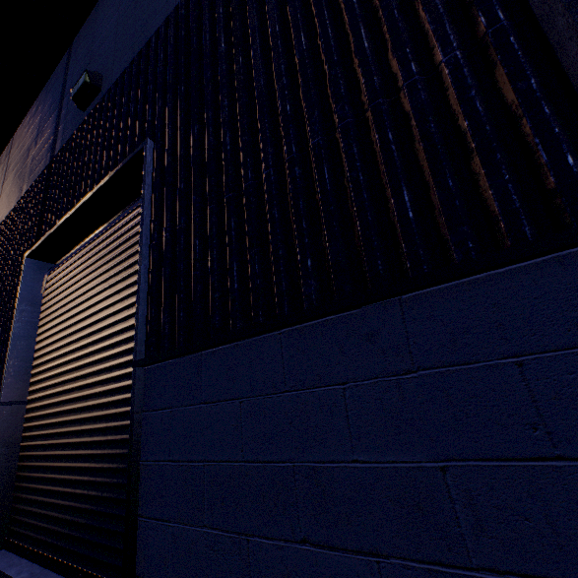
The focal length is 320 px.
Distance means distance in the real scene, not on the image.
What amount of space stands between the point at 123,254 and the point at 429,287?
119 inches

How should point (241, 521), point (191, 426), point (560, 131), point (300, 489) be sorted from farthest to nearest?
1. point (191, 426)
2. point (241, 521)
3. point (300, 489)
4. point (560, 131)

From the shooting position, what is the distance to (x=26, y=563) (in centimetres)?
293

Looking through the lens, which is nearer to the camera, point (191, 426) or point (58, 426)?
point (191, 426)

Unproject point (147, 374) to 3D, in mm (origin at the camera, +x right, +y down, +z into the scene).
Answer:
(-964, 589, 2144)

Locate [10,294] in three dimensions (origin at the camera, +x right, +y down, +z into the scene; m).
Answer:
(-4.04, 0.10, 4.64)

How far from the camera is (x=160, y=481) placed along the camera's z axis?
71.9 inches

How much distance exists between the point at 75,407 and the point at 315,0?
12.7 ft

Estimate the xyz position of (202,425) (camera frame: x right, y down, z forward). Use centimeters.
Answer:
(-48, 76, 172)

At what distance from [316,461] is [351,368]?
16.2 inches

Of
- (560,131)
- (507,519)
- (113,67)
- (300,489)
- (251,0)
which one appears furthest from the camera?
(113,67)

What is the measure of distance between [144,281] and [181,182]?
796mm

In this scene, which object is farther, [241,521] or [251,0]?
[251,0]

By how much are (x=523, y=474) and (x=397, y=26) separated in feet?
6.29

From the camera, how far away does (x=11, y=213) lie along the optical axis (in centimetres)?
575

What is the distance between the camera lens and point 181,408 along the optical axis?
1.86 metres

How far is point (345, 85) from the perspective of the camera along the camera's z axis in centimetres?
166

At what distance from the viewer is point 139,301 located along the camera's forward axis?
231 cm

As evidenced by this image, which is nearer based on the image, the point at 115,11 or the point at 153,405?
the point at 153,405

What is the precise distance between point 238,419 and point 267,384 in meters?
0.25

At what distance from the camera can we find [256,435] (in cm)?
149

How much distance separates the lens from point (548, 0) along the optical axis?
3.38ft

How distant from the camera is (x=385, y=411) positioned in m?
1.16
